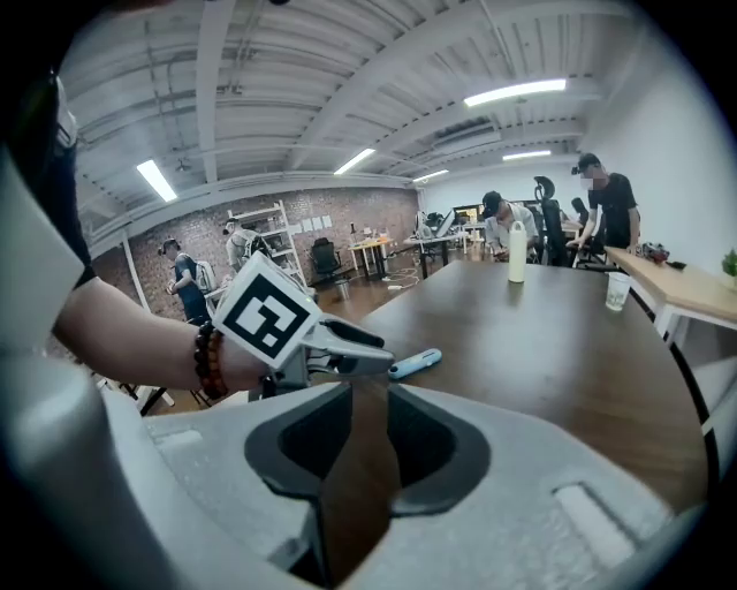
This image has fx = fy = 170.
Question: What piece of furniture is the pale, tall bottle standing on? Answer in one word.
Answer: Table

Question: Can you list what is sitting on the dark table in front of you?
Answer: I can see a small light blue object, a pale bottle and a cup.

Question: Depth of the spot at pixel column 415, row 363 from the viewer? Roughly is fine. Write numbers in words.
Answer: twenty-nine centimetres

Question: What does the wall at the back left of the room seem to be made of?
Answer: It seems to be made of brick.

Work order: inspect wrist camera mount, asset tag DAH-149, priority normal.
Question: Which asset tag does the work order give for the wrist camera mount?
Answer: The work order gives the asset tag DAH-149.

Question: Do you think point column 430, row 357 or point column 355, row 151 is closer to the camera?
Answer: point column 430, row 357

